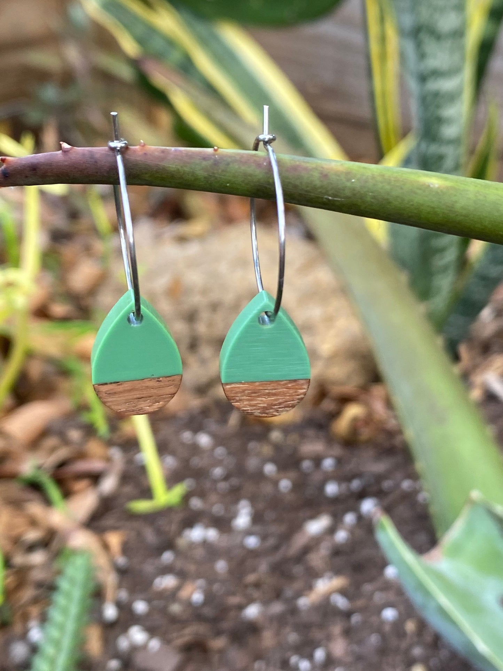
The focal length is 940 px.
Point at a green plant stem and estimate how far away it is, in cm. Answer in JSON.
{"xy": [150, 456], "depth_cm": 27.0}
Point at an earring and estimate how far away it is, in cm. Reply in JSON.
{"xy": [265, 333], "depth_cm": 14.2}
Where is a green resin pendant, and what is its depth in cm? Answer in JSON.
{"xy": [135, 359], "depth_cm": 14.2}
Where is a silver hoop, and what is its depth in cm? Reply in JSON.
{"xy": [282, 217], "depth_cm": 13.2}
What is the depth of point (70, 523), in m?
0.264
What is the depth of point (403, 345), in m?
0.246
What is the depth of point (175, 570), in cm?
25.4
